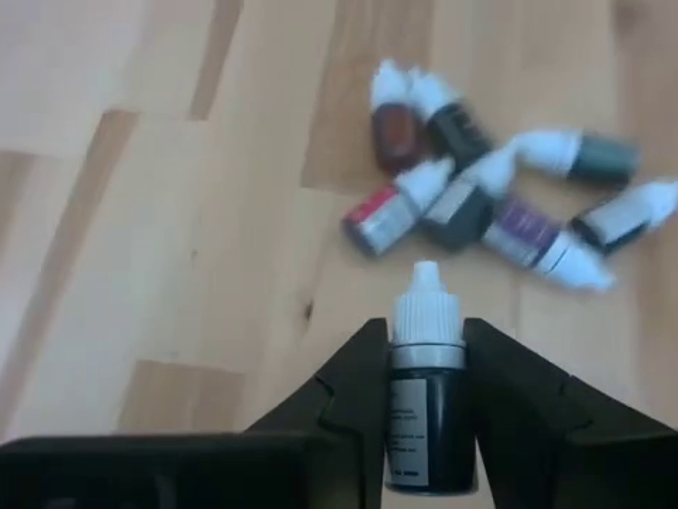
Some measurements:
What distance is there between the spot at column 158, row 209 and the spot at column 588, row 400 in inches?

Around 6.5 inches.

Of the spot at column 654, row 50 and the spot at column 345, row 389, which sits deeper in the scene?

The spot at column 654, row 50.

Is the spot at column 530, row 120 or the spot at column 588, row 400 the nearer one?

The spot at column 588, row 400.

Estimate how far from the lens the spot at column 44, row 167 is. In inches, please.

Around 7.6 inches.

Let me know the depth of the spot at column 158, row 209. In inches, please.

Around 7.3 inches.

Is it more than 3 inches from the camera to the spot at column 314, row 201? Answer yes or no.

Yes.

